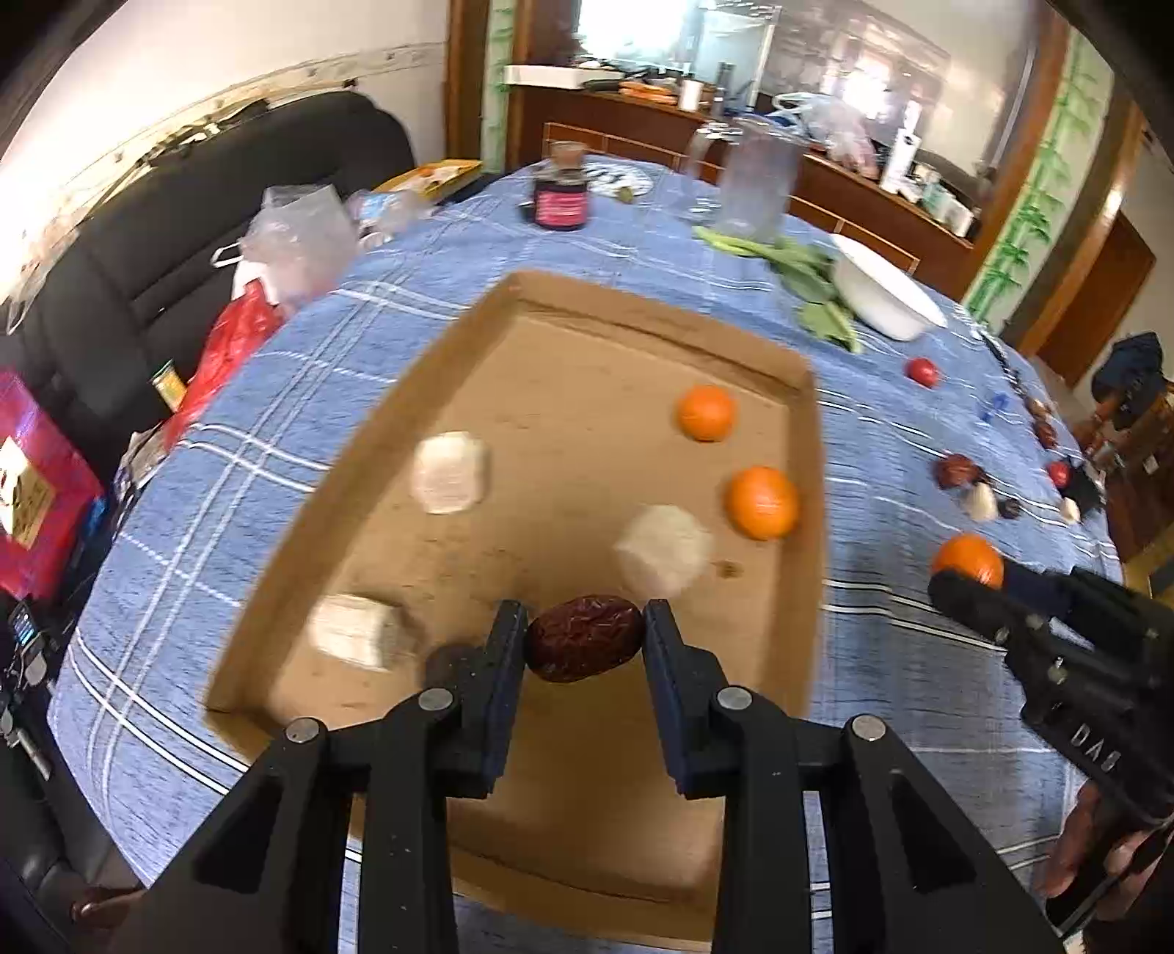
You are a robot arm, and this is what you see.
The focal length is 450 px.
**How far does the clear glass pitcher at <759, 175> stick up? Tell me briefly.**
The clear glass pitcher at <759, 175> stands 13.7 cm high.

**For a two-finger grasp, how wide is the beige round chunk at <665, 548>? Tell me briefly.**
Width-wise, the beige round chunk at <665, 548> comes in at 3.9 cm.

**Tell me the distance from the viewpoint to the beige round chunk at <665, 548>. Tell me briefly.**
Along the camera's viewing axis, the beige round chunk at <665, 548> is 17.3 cm out.

